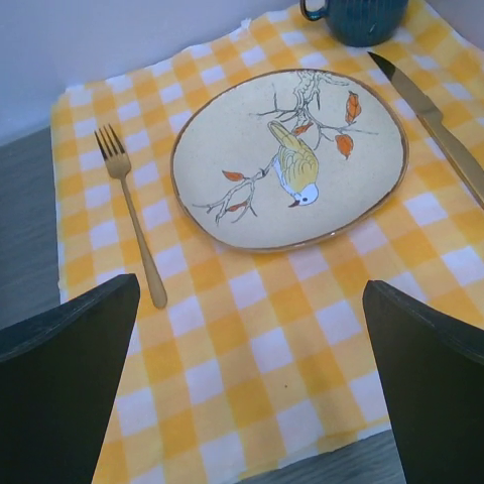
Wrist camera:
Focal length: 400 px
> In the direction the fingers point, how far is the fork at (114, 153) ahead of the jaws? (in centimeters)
24.5 cm
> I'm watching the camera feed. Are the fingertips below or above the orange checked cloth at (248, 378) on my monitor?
Above
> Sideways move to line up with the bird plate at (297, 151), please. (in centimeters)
Right by 3.9 cm
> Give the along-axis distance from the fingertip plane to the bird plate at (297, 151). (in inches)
8.0 in
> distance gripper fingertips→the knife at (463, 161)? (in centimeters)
25.4 cm
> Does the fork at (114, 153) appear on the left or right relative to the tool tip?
Left
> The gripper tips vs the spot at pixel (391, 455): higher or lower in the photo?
Higher
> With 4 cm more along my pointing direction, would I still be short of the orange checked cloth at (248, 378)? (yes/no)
No
